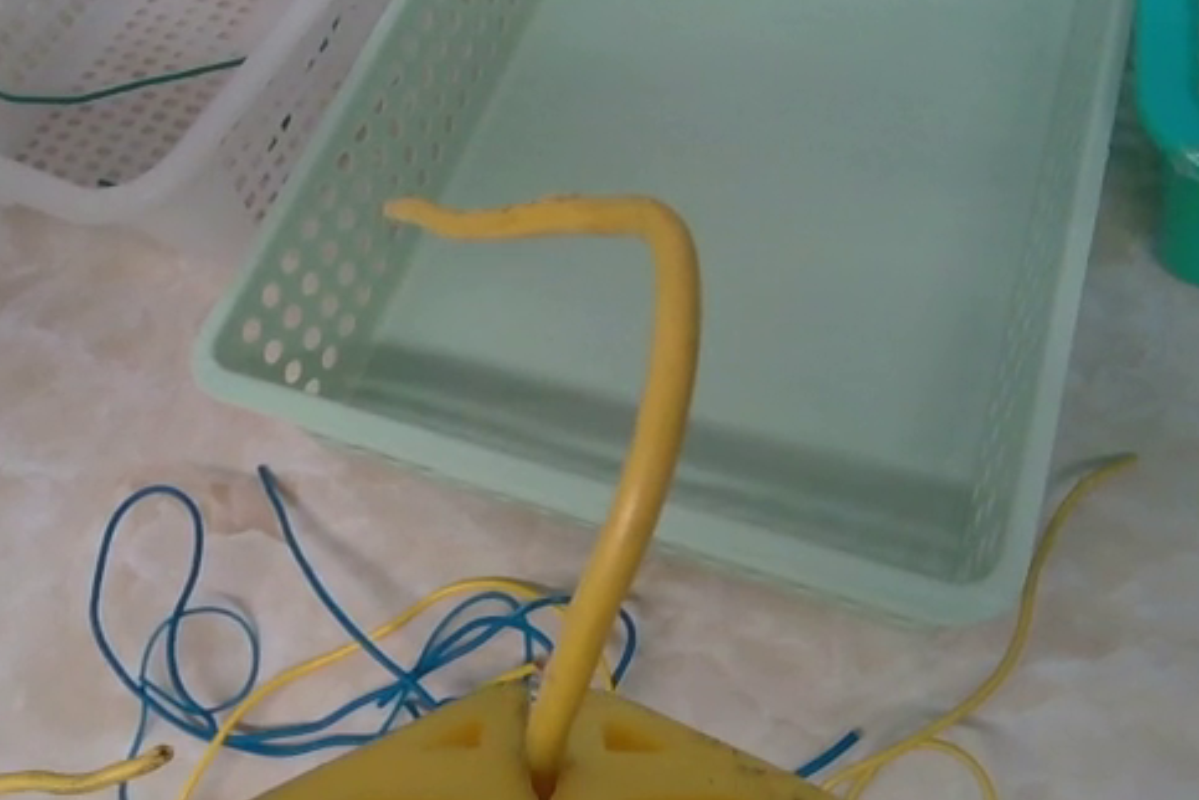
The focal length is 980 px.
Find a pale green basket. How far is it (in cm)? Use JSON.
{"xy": [815, 8], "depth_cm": 43.4}
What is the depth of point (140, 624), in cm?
36.9
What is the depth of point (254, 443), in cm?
39.6
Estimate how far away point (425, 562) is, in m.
0.357
